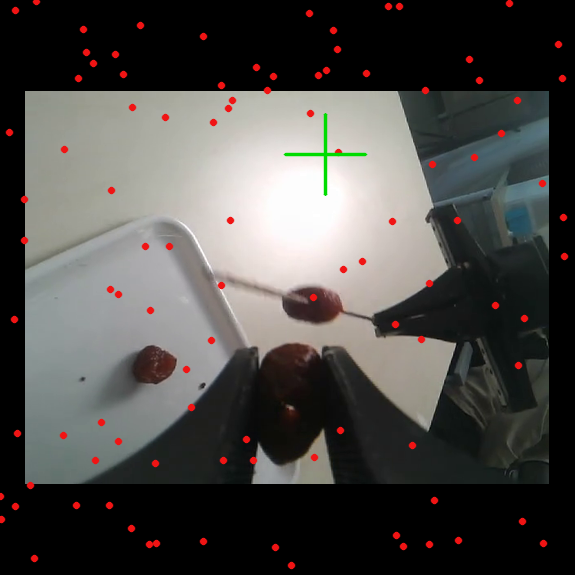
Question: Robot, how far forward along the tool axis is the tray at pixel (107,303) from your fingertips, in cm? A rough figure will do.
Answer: About 13 centimetres.

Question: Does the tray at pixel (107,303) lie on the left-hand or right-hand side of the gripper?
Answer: Left.

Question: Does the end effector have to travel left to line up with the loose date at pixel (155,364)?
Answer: Yes.

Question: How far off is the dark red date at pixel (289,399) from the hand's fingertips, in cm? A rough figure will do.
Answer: About 2 centimetres.

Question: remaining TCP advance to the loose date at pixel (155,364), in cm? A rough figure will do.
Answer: About 12 centimetres.

